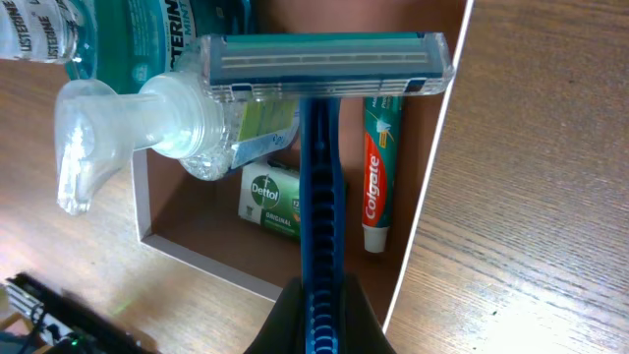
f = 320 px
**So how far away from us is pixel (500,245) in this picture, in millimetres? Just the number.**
228

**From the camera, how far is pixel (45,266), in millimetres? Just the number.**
512

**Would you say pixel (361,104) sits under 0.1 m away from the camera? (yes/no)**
no

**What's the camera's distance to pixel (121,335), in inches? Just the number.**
18.7

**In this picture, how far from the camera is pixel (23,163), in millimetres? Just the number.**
454

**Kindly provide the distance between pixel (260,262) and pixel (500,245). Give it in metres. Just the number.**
0.175

